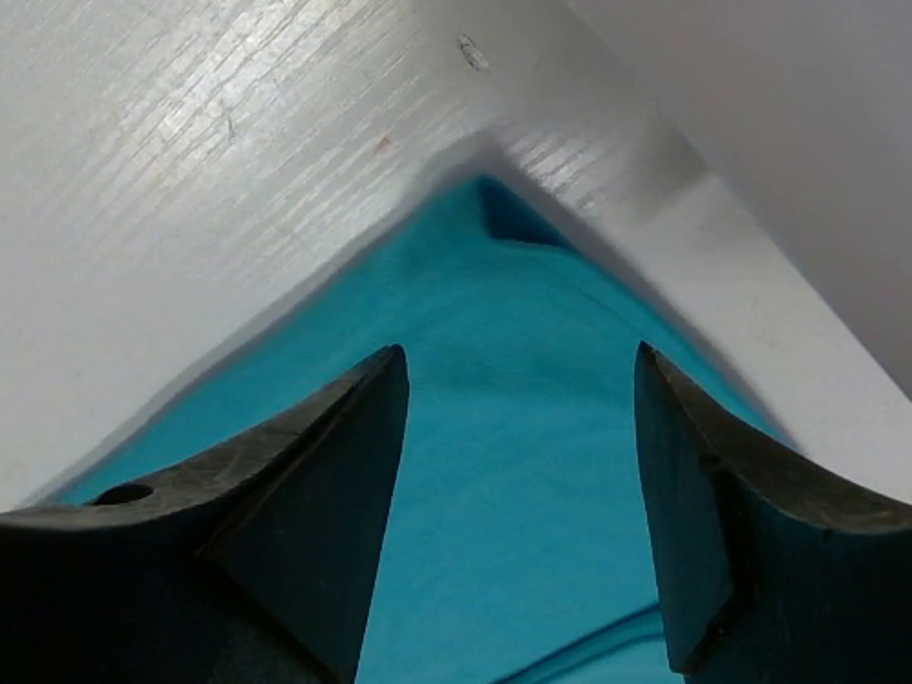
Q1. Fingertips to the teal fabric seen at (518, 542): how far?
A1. 11.4 centimeters.

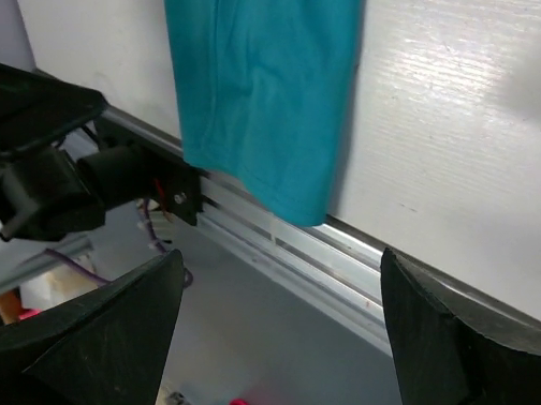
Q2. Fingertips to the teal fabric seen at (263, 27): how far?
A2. 19.1 centimeters.

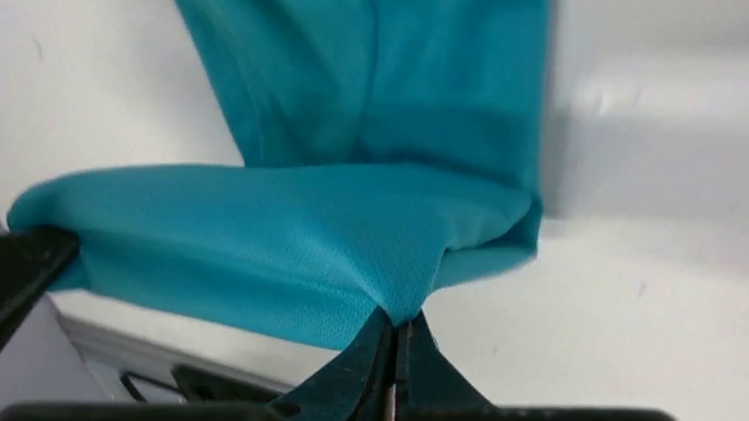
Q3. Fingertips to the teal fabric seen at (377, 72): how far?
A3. 14.8 centimeters.

